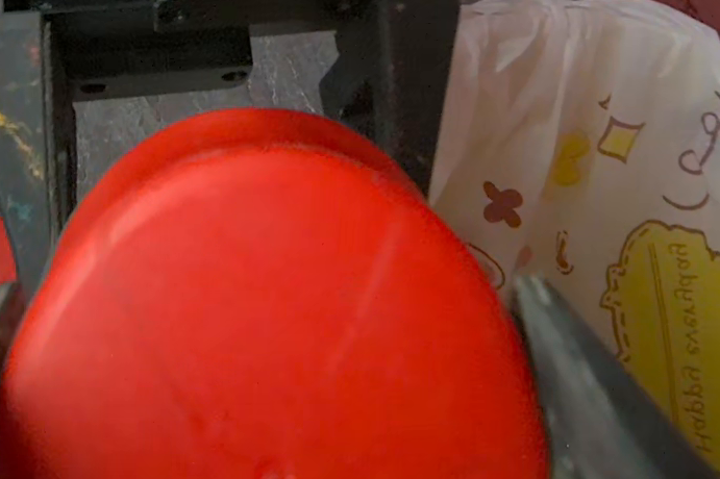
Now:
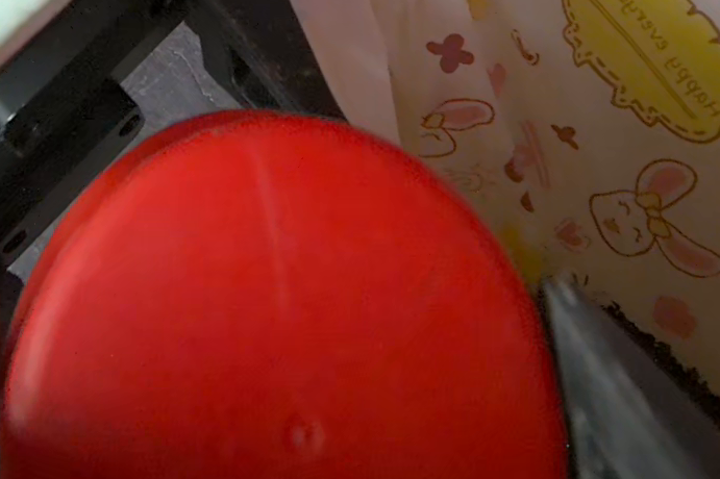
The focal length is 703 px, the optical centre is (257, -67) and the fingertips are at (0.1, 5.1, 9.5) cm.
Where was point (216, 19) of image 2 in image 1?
[374, 52]
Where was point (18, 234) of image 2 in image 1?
[99, 84]
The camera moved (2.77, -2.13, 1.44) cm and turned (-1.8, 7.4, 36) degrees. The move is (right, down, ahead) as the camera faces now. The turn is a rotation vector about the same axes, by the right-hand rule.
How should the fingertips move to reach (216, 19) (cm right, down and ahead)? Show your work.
In image 1: (374, 52)
Lens distortion: small
Corrected for the turn = (374, 52) rotated by (1.8, -7.4, -36) degrees = (327, -33)
Shift in x = 327 - 216 = 111 px
Pixels from centre = 327 - 257 = 70 px
Depth = (focal length * move right - pixels from centre * move ahead) / shift = (703 * 2.77 - 70 * 1.44) / 111 = (1947.31 - 100.8) / 111 = 1846.51 / 111 = 16.6 cm
Right of the camera = (x - centre x) * depth / focal length = (216 - 257) * 16.6 / 703 = -1.0 cm
Down from the camera = (y - centre y) * depth / focal length = (19 - (-67)) * 16.6 / 703 = 2.0 cm
Offset = (right, down, depth) - fingertips = (-1.0, 2.0, 16.6) - (0.1, 5.1, 9.5) = (-1.1, -3.1, 7.1) cm
Between the fingers? no
